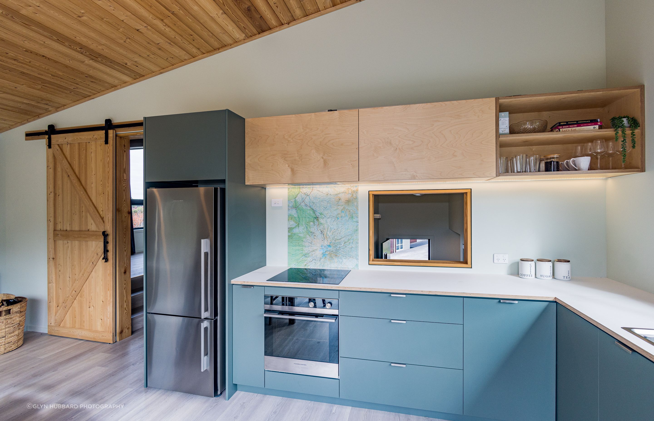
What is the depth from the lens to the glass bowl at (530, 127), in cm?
220.3
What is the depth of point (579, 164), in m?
2.094
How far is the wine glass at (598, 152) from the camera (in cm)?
208.4
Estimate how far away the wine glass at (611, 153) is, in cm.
209.6
